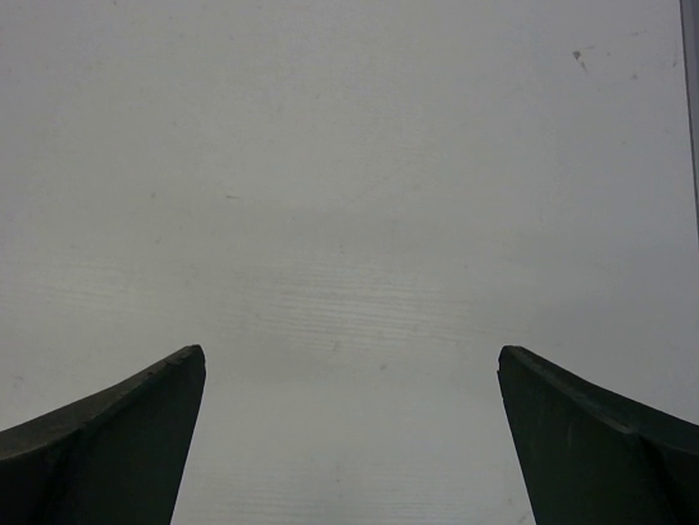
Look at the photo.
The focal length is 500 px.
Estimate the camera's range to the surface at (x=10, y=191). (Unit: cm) approximately 39.2 cm
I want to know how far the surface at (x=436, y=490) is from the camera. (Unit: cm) approximately 35.4 cm
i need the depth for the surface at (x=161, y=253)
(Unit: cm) approximately 38.7 cm
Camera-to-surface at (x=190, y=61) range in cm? approximately 43.3 cm
